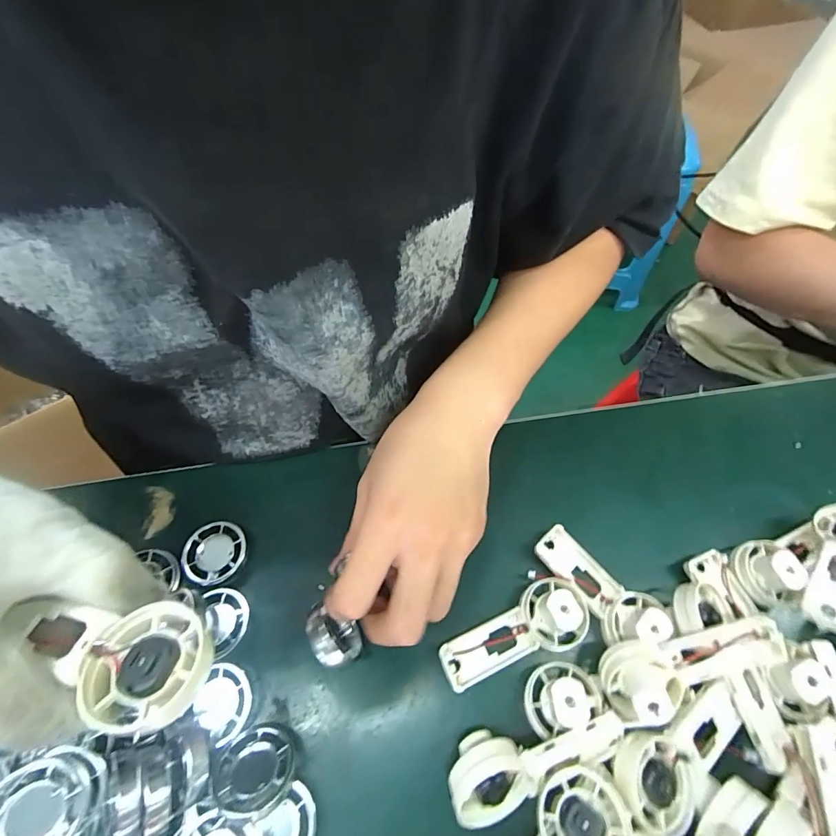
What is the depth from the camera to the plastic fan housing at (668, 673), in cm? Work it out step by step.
Opposite edges: (599, 684), (786, 648)
True size parallel to the image plane ≈ 10.1 cm
Size in the image = sqrt((786 - 599)^2 + (684 - 648)^2) = 190 px
Focal length ≈ 410 px
Depth = focal length * true size / size in the image = 410 * 10.1 / 190 = 21.8 cm
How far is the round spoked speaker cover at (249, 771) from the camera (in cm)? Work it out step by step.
Opposite edges: (255, 726), (255, 818)
True size parallel to the image plane ≈ 4.6 cm
Size in the image = 818 - 726 = 92 px
Depth = focal length * true size / size in the image = 410 * 4.6 / 92 = 20.5 cm
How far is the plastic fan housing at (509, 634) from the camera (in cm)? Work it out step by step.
Opposite edges: (439, 659), (587, 600)
True size parallel to the image plane ≈ 9.3 cm
Size in the image = sqrt((587 - 439)^2 + (659 - 600)^2) = 159 px
Depth = focal length * true size / size in the image = 410 * 9.3 / 159 = 24.0 cm
